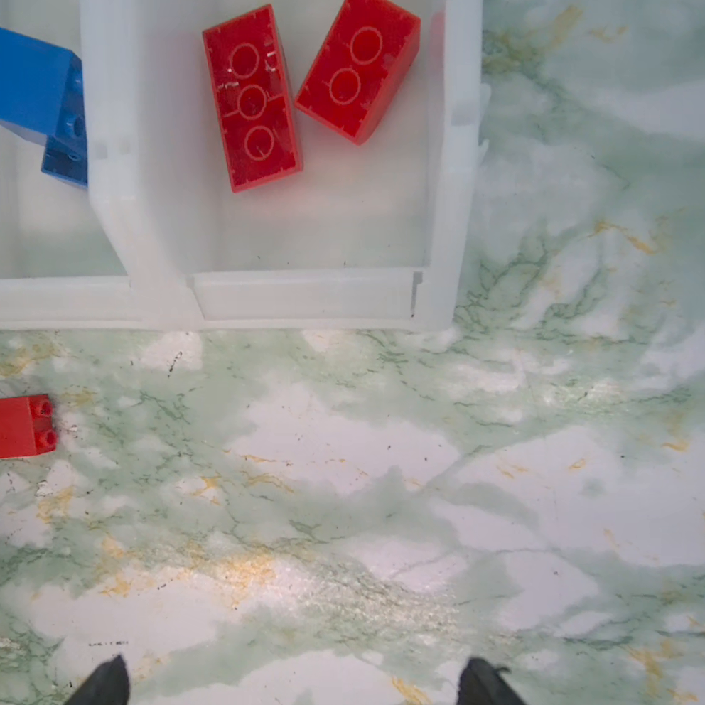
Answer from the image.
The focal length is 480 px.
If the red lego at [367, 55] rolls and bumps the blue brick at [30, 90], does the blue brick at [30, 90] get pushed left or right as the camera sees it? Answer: left
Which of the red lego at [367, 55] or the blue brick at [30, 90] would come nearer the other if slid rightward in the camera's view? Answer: the blue brick
